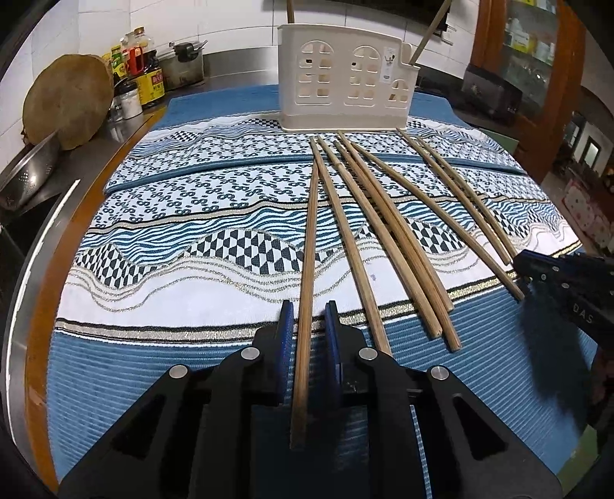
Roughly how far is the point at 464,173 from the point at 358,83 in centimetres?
17.7

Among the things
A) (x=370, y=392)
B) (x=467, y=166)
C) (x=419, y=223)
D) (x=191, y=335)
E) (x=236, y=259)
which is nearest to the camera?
(x=370, y=392)

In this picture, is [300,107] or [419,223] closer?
[419,223]

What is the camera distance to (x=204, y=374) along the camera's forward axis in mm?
66

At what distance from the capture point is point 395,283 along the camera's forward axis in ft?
0.475

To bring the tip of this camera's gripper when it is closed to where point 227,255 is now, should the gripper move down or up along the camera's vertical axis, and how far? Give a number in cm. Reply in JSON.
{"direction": "up", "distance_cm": 3.0}

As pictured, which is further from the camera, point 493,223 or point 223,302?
point 493,223

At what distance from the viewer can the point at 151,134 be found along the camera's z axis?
288 millimetres

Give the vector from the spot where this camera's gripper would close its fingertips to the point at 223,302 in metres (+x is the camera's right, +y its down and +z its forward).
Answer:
(-0.050, -0.003, 0.000)

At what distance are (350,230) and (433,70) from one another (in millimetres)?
1393

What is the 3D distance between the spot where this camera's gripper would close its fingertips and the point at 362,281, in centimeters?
3.6

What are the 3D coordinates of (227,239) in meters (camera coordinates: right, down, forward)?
(-0.058, -0.006, 0.161)

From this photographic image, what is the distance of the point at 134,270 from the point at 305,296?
0.126 metres

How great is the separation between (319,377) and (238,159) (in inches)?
8.25

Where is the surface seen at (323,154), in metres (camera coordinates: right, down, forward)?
(0.015, -0.100, 0.239)

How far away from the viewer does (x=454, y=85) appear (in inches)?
38.32

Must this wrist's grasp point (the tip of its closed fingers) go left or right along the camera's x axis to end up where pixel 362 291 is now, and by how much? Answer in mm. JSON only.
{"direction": "right", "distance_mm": 32}

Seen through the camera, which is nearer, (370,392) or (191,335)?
(370,392)

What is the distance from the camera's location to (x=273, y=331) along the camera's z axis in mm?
96

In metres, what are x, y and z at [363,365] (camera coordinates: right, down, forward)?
(0.018, 0.040, 0.072)

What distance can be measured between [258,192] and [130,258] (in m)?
0.120

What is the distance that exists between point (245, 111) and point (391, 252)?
330 mm

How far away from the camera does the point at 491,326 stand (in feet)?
0.408

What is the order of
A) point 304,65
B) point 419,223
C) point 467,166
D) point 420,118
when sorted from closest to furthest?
point 419,223, point 304,65, point 467,166, point 420,118

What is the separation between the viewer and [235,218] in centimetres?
17.4

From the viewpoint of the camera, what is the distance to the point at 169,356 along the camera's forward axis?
106 millimetres

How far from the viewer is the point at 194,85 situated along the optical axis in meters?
0.658
